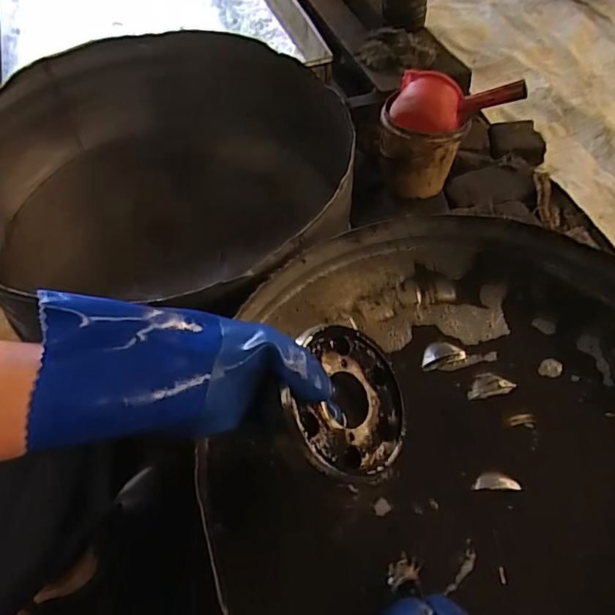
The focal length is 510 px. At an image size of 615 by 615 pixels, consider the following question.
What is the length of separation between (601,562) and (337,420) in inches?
11.11

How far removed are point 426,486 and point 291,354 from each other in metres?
0.23

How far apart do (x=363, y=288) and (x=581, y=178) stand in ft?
2.88

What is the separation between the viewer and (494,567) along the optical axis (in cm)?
46.1

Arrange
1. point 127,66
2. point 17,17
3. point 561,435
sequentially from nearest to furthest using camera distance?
1. point 561,435
2. point 127,66
3. point 17,17

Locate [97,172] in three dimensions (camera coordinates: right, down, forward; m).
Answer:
(-0.408, -0.262, 0.992)

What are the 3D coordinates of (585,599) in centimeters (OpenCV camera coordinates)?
(24.4, 25.7, 45.0)

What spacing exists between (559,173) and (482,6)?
31.91 inches

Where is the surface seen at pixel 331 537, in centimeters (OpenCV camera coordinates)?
(2.3, 22.5, 50.0)

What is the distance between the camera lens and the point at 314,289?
2.150ft

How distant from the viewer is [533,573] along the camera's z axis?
46.0 cm

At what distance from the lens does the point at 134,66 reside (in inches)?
36.90

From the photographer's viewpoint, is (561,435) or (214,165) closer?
(561,435)

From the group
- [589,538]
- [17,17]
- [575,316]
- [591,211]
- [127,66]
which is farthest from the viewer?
[17,17]

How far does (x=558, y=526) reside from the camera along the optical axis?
0.48 meters

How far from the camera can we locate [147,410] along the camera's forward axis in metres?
0.36

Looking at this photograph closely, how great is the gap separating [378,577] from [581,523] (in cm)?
19.8

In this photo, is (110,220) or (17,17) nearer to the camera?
(110,220)

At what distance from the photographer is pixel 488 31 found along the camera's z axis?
1.55m

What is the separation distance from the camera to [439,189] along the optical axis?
1.13 meters

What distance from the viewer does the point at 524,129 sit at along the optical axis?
125.2 cm

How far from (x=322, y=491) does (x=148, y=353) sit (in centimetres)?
25.9

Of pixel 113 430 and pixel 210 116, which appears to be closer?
pixel 113 430
